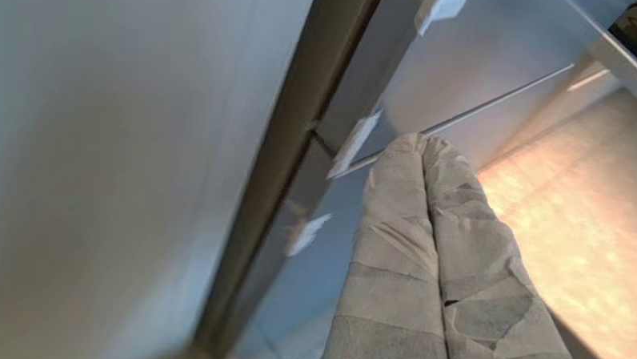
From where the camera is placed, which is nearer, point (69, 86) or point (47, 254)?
point (69, 86)

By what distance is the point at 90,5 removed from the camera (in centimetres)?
32.6

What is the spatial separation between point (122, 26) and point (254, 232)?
0.470 meters

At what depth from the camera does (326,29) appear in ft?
1.658

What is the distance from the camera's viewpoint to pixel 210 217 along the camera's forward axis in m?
0.666

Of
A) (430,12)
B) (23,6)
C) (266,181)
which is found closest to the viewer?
(23,6)

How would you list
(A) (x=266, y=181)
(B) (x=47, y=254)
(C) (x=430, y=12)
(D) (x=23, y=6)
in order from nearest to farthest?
1. (D) (x=23, y=6)
2. (C) (x=430, y=12)
3. (B) (x=47, y=254)
4. (A) (x=266, y=181)

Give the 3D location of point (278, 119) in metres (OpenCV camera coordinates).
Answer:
(-0.045, -0.071, 0.626)

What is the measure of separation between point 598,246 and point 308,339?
118.8 centimetres

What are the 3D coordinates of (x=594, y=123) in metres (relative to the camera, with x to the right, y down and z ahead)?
(1.262, -0.257, 2.260)

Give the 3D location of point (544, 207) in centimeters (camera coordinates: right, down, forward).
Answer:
(84.0, 10.4, 186.2)

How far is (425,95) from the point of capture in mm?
553

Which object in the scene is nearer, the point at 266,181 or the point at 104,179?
the point at 104,179

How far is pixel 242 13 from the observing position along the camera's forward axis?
0.413 meters

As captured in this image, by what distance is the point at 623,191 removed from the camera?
2051 millimetres

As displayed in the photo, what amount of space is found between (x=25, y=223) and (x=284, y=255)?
1.203ft

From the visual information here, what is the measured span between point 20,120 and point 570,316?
1672mm

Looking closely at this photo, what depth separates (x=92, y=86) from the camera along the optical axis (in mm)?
379

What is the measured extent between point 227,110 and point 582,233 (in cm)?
173.2

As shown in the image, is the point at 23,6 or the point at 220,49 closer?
the point at 23,6

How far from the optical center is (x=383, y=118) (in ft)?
1.741

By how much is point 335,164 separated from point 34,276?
31.1 centimetres

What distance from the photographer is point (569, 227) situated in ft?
6.062
